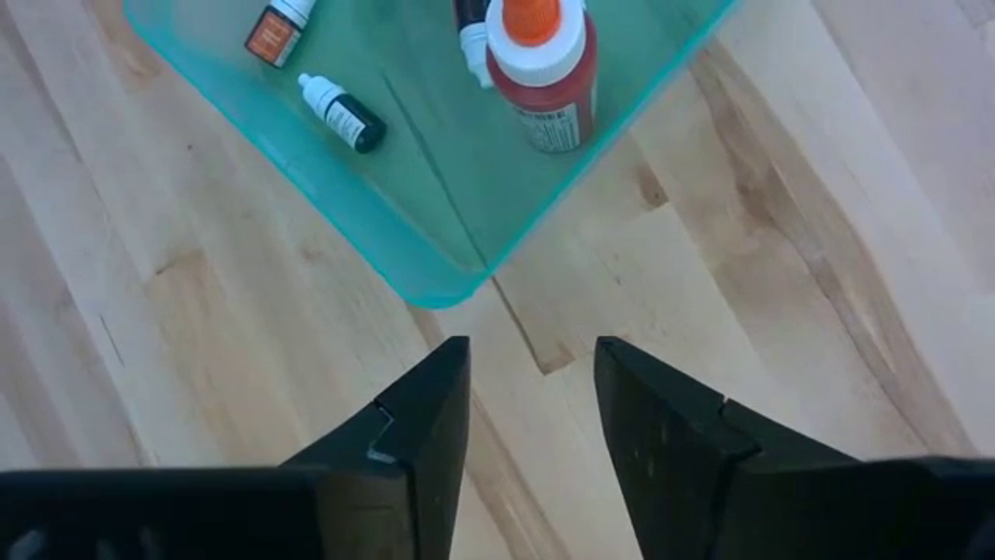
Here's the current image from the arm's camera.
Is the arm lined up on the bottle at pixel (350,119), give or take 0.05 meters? No
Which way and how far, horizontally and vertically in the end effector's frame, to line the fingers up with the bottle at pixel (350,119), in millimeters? To center the bottle at pixel (350,119) on the tool axis, the gripper moves 78 millimeters to the left and 43 millimeters up.
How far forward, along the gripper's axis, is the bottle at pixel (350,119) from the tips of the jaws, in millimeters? For the fingertips to be even with the bottle at pixel (350,119), the arm must advance 148 millimeters.
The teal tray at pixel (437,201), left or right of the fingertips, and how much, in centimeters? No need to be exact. The side offset from the fingertips to the teal tray at pixel (437,201) works out to 4 centimeters to the left.
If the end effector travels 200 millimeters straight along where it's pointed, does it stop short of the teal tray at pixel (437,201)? No
